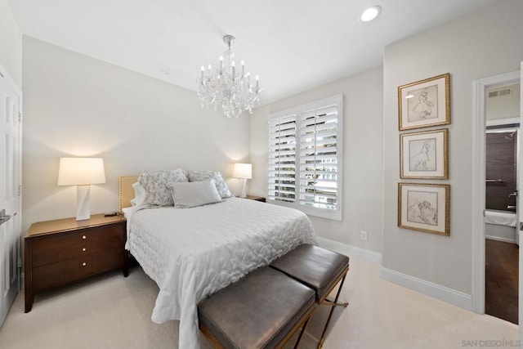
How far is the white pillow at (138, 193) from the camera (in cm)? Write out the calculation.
Edge pixels: (137, 181), (135, 205)
Actual span ≈ 33.2 cm
Span in the image = √((137 − 135)² + (205 − 181)²) = 24 px
Focal length ≈ 200 px
Depth = focal length × actual span / span in the image = 200 × 33.2 / 24 = 276.7 cm
